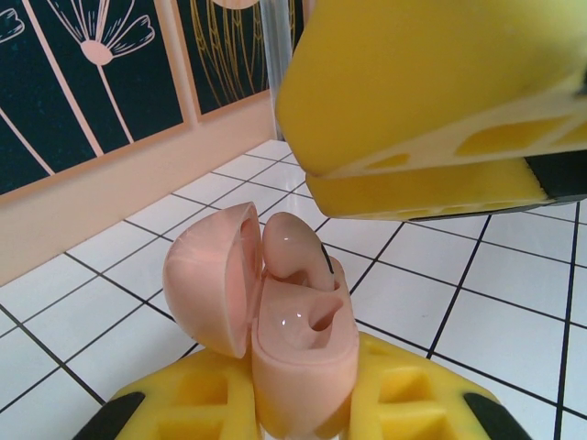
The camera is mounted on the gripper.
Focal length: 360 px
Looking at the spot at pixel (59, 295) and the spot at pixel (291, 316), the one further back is the spot at pixel (59, 295).
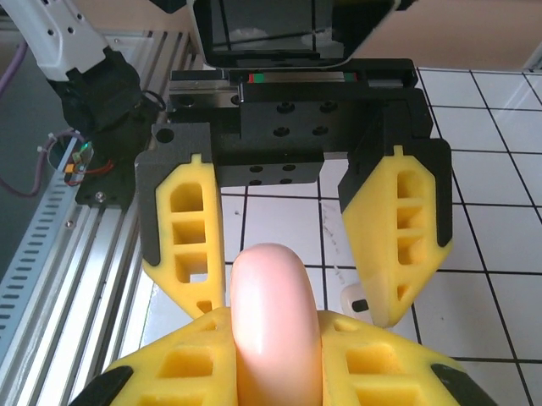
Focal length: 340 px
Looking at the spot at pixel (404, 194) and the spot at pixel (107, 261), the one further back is the spot at pixel (107, 261).
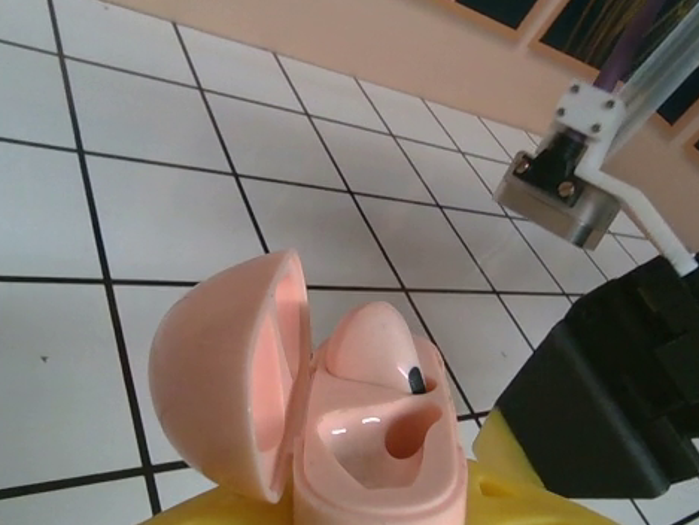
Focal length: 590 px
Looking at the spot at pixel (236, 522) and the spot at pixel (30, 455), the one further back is the spot at pixel (30, 455).
